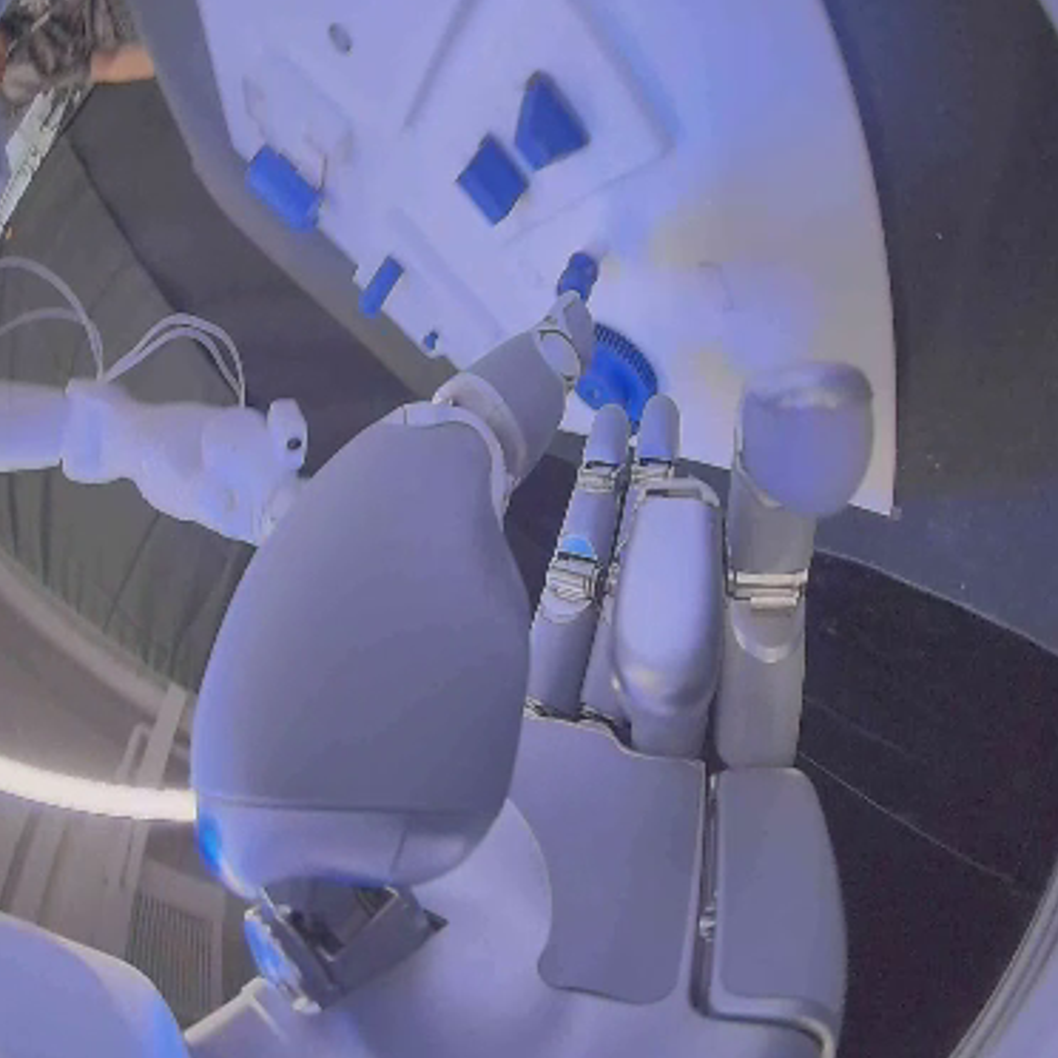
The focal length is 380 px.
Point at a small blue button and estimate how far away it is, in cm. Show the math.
Pixel: (493, 177)
Edges: (471, 159), (513, 201)
Size in pixels = sqrt((513 - 471)^2 + (201 - 159)^2) = 59 px
Actual size ≈ 2.1 cm
Depth = focal length * actual size / size in pixels = 380 * 2.1 / 59 = 13.5 cm
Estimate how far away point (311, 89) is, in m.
0.15
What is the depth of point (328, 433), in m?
1.16
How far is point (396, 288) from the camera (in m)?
0.30
